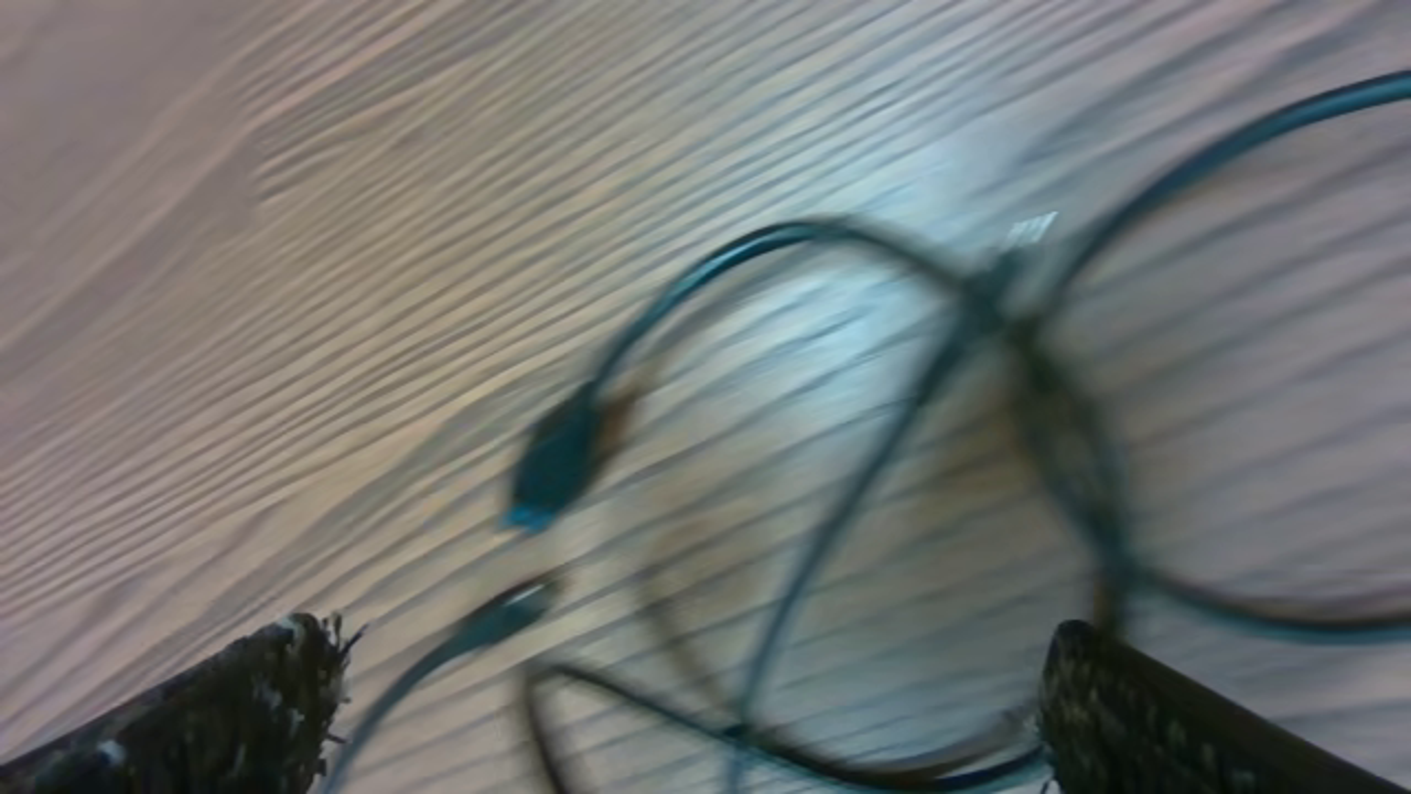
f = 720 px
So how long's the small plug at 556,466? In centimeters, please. 3.9
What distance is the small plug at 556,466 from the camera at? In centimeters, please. 18.0
